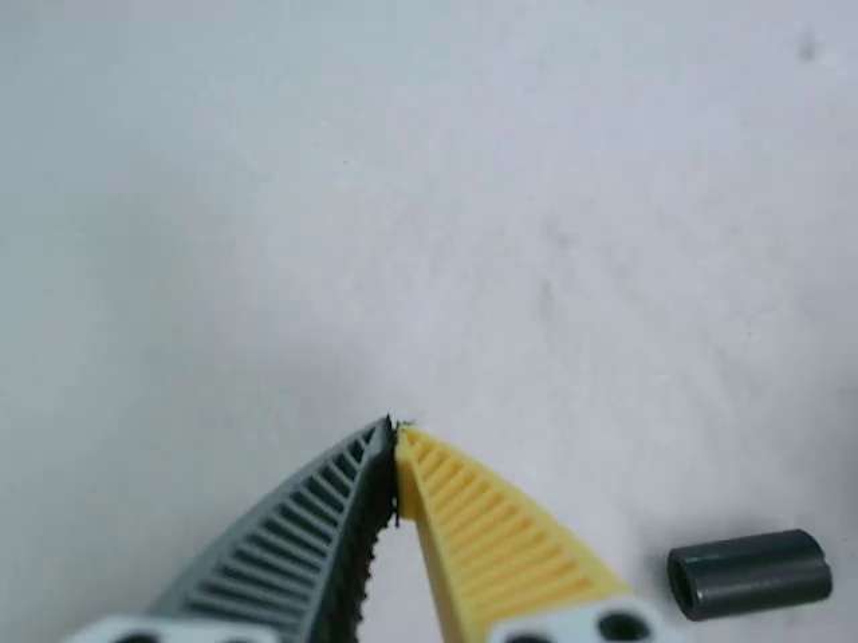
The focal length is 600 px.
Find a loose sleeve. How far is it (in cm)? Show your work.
Location: (751, 575)
Edges: (671, 587), (826, 561)
Apparent span = √((826 - 671)² + (587 - 561)²) = 157 px
Real span ≈ 4.1 cm
Depth = focal length · real span / apparent span = 600 · 4.1 / 157 = 15.7 cm
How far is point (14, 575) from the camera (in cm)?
17.9
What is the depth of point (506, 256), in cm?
20.9
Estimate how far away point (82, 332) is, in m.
0.208
